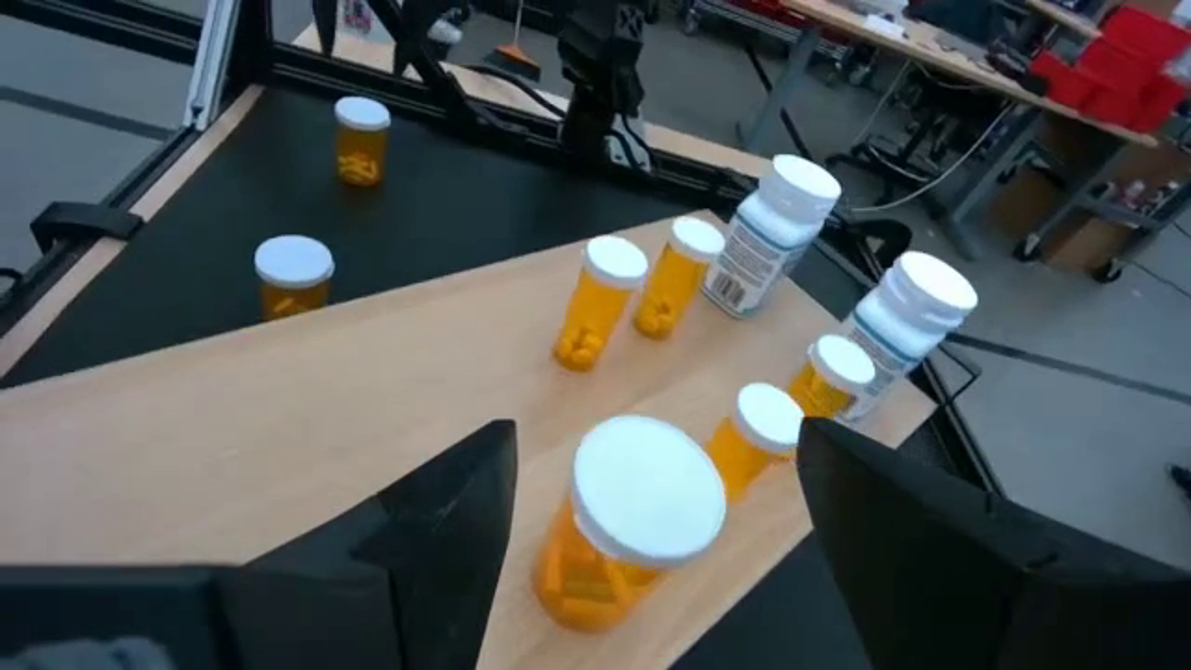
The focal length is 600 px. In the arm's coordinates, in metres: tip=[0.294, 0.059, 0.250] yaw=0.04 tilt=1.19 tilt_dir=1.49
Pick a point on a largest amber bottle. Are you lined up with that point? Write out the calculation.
Largest amber bottle: pixel (629, 516)
Where the gripper would land if lowered vertically: (529, 657)
Offset right in the picture ≈ 0.013 m
Offset up in the picture ≈ 0.016 m
Picture right, in the arm's axes = (cos(yaw), sin(yaw)) = (cos(0.04), sin(0.04)) = (0.999, 0.040)
Picture up, in the arm's axes = (-sin(yaw), cos(yaw)) = (-0.040, 0.999)
Move = offset right × picture right + offset up × picture up = 0.013 × (0.999, 0.040) + 0.016 × (-0.040, 0.999) = (0.012, 0.017) m
Target = tip + move = (0.294, 0.059) + (0.012, 0.017) = (0.306, 0.076) m
Distance to move = √(0.012² + 0.017²) = 0.021 m
Lined up (within 0.02 m)? 0.021 ≥ 0.02, so no
